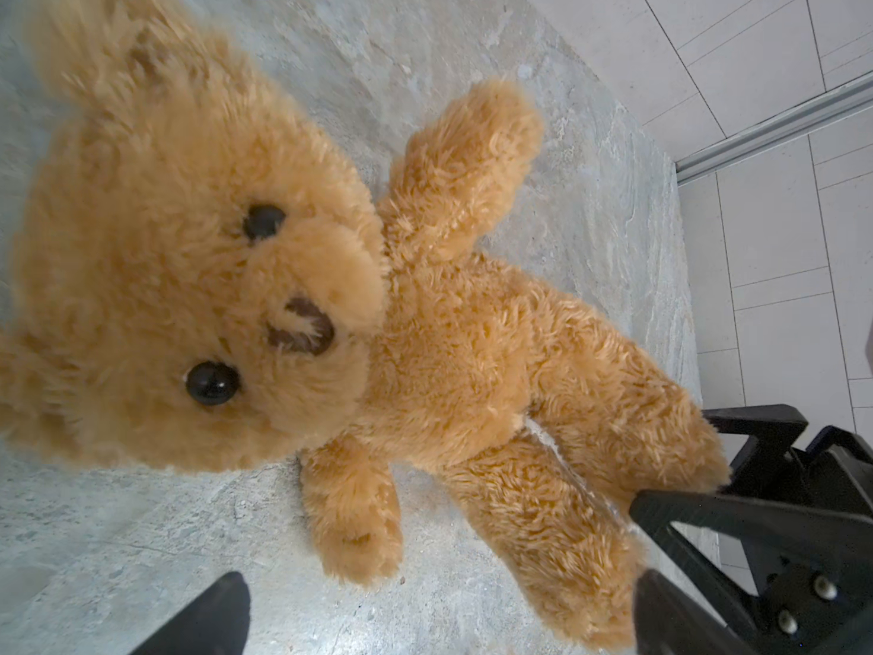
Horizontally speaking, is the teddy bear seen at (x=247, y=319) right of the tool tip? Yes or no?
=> No.
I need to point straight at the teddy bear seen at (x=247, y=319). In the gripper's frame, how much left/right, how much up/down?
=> 5.1 cm left and 4.9 cm up.
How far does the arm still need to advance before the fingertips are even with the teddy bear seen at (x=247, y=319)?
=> 4.0 cm.
